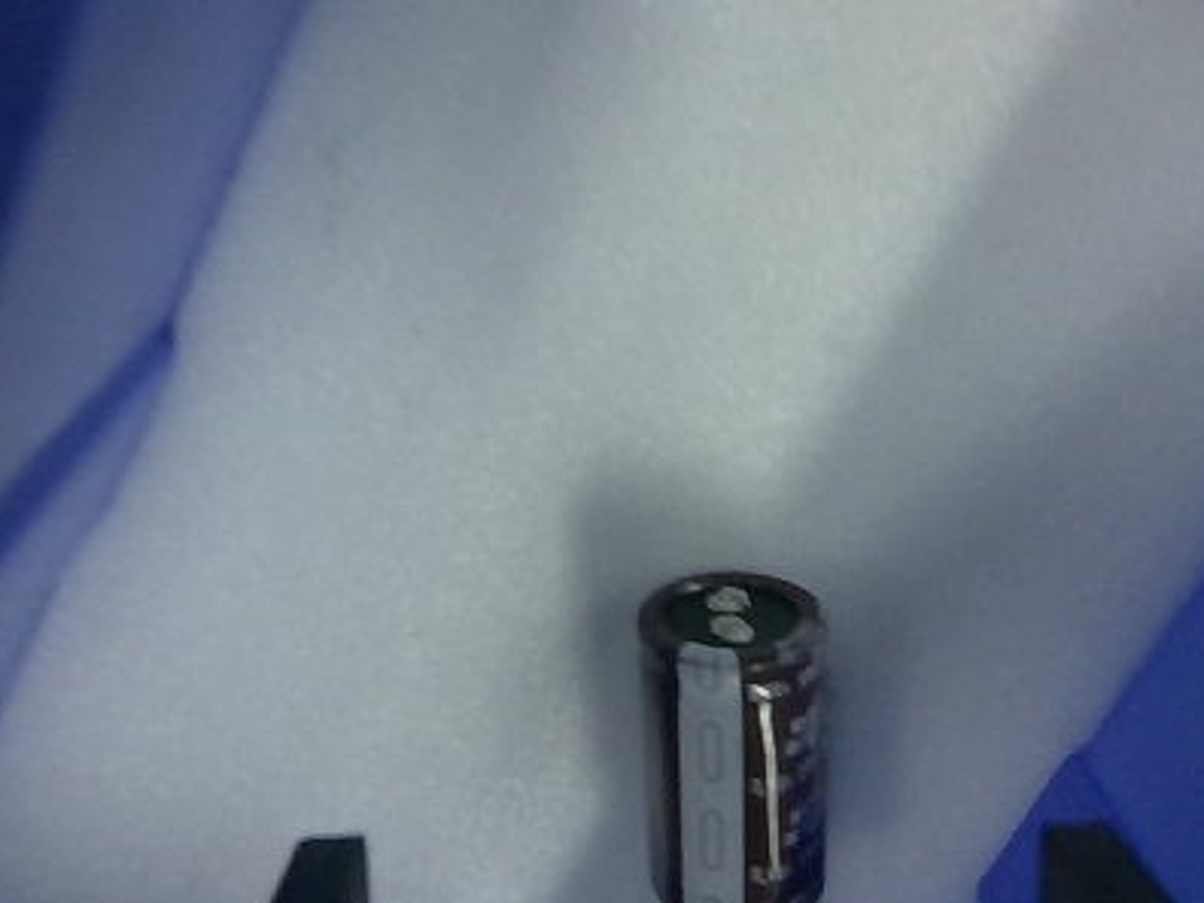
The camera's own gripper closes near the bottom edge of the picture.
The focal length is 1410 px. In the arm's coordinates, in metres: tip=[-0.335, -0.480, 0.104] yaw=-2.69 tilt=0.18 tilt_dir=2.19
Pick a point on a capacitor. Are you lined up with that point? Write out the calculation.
Capacitor: pixel (731, 640)
Going straight down, the gripper lands at: (647, 560)
Offset right in the image ≈ 0.012 m
Offset up in the image ≈ -0.005 m
Image right, in the arm's axes = (cos(yaw), sin(yaw)) = (cos(-2.69), sin(-2.69)) = (-0.900, -0.436)
Image up, in the arm's axes = (-sin(yaw), cos(yaw)) = (0.436, -0.900)
Move = offset right * image right + offset up * image up = 0.012 * (-0.900, -0.436) + (-0.005) * (0.436, -0.900) = (-0.013, -0.001) m
Target = tip + move = (-0.335, -0.480) + (-0.013, -0.001) = (-0.348, -0.481) m
Length of the move = sqrt((-0.013)^2 + (-0.001)^2) = 0.013 m
Lined up (within 0.02 m)? 0.013 < 0.02, so yes
